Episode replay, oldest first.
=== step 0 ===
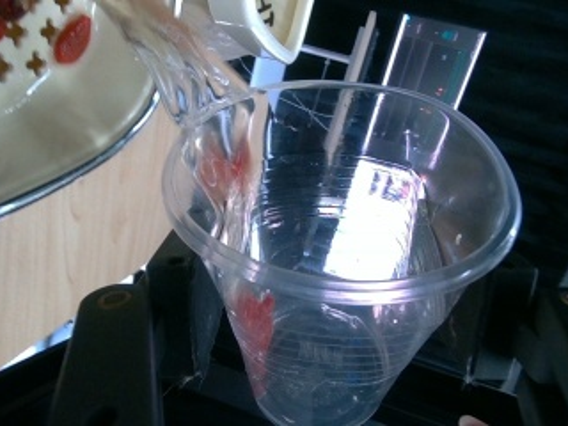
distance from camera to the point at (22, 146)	10.9 cm
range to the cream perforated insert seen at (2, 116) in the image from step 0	11.1 cm
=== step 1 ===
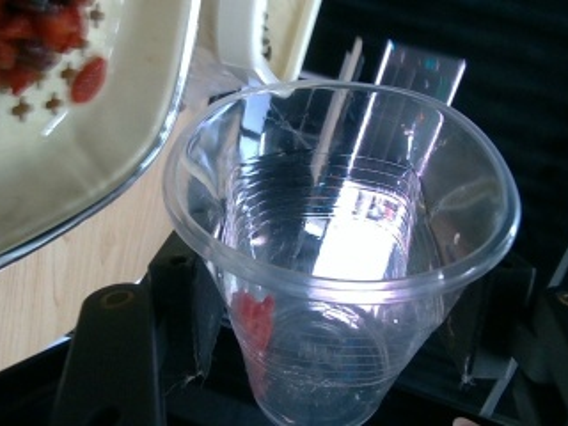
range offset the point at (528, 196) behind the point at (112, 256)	152.0 cm
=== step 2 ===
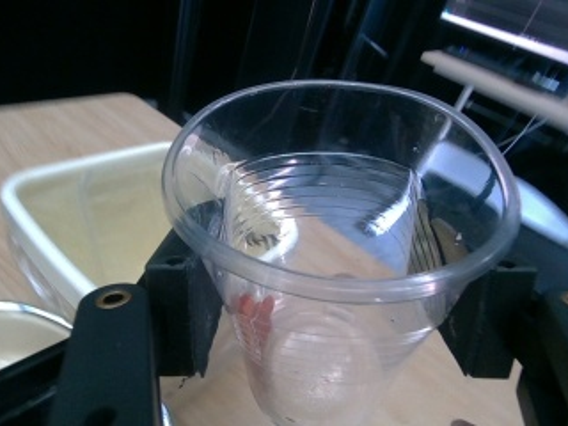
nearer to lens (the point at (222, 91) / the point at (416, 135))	The point at (416, 135)
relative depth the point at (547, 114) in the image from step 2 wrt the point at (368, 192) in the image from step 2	102.7 cm
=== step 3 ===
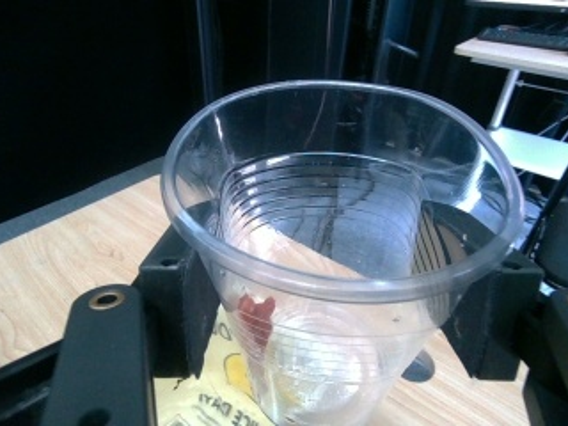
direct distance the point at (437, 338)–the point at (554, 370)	43.5 cm
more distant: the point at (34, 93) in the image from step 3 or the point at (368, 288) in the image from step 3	The point at (34, 93) in the image from step 3
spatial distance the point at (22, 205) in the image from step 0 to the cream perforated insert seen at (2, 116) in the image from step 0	3.4 cm
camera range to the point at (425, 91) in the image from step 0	173.4 cm
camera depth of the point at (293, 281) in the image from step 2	6.1 cm
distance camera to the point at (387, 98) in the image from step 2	11.8 cm
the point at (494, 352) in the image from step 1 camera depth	7.9 cm
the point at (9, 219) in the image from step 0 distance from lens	25.8 cm
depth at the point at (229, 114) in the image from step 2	10.7 cm
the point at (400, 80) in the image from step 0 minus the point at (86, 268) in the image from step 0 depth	136.9 cm
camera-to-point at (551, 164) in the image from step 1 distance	188.5 cm
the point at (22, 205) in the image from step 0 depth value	9.6 cm
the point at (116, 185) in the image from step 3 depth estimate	171.1 cm
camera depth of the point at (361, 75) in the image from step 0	157.8 cm
